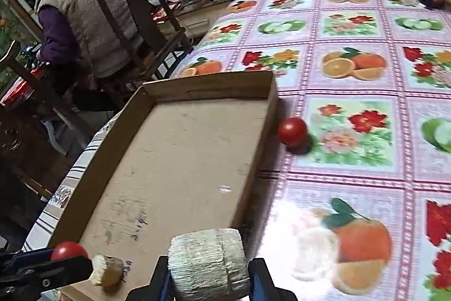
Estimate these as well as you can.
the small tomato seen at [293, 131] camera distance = 26.7cm.
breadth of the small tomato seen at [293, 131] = 3.0cm.
